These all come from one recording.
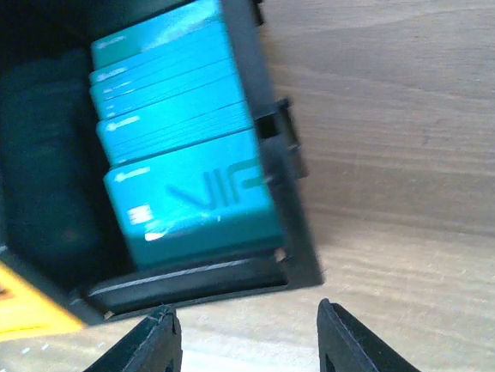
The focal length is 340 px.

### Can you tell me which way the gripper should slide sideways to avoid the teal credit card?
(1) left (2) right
(2) right

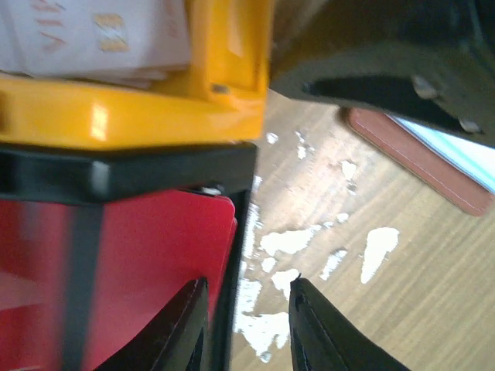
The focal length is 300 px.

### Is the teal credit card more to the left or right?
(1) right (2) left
(1) right

